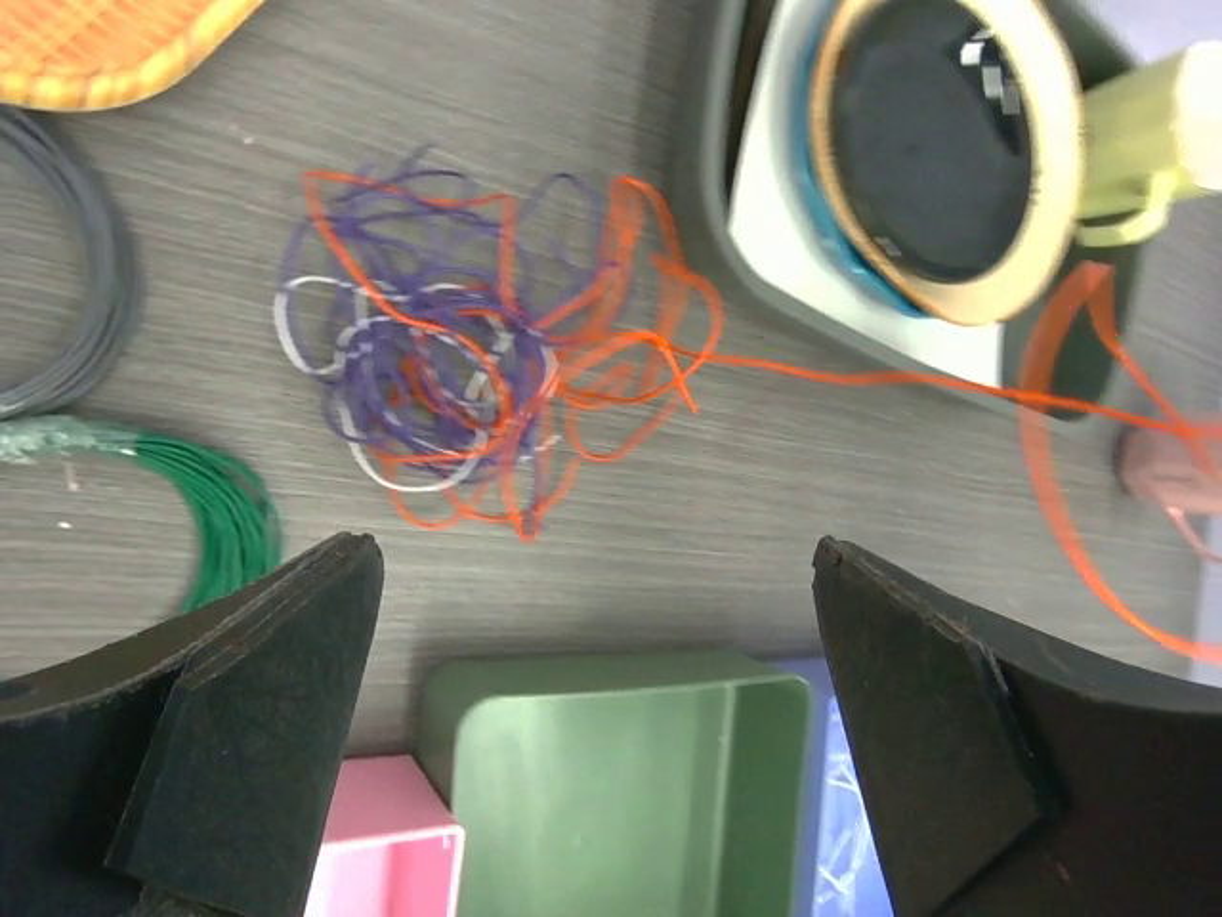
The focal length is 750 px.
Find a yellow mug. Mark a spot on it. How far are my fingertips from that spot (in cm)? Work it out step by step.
Where the fingertips would meet: at (596, 554), depth ≈ 14.9 cm
Yellow mug: at (1156, 115), depth ≈ 41.7 cm
Ahead = object depth − fingertip depth = 41.7 − 14.9 = 26.8 cm
Right of the fingertips ≈ 30.9 cm
Down from the fingertips ≈ -21.3 cm
Total distance = √(ahead² + right² + down²) = √(26.8² + 30.9² + (-21.3)²) = 46.1 cm
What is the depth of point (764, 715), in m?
0.398
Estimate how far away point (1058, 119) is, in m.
0.432
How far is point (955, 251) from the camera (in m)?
0.401
